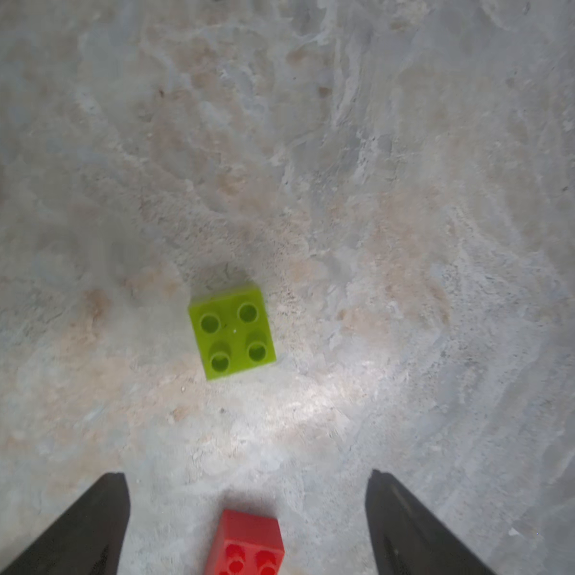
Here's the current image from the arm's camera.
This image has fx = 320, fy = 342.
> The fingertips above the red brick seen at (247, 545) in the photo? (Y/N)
Y.
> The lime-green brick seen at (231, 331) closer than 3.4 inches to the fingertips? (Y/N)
Y
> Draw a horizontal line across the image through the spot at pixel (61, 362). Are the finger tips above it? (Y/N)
N.
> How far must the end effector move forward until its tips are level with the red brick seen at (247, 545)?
For the fingertips to be even with the red brick seen at (247, 545), the arm must advance 2.6 centimetres.
